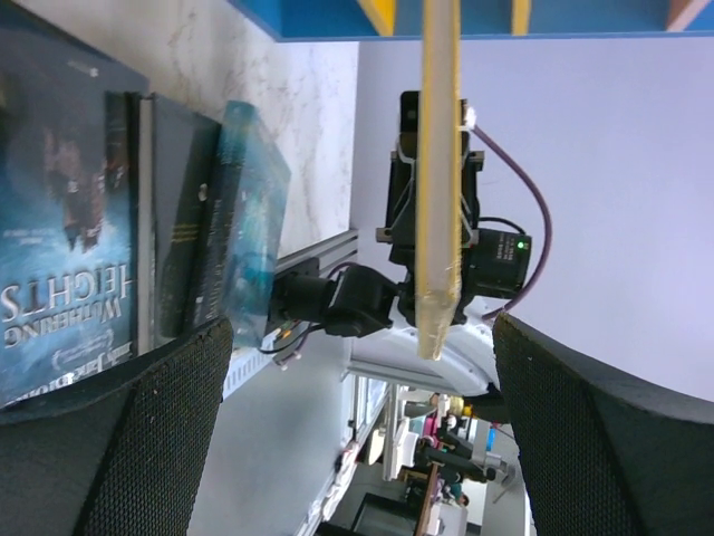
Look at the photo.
How far does the camera sit from pixel column 108, row 479? No need to be exact. Write numbers in words. eight centimetres
Give me the range from the camera to pixel column 330, row 364. No need to be exact. Write numbers in words. eighty-three centimetres
Distance from camera: which is greater, pixel column 457, row 460 or pixel column 567, row 498? pixel column 457, row 460
What is the Euclidean distance between pixel column 271, row 145 and pixel column 330, row 364? No need to be exact. Write numbers in words. forty-nine centimetres
Find the depth of pixel column 271, row 145. No need to be exact. Write numbers in words. forty-six centimetres
From the viewpoint of this shot, is pixel column 124, row 485 under 20 centimetres away? Write 1 for yes and 0 for no. 1
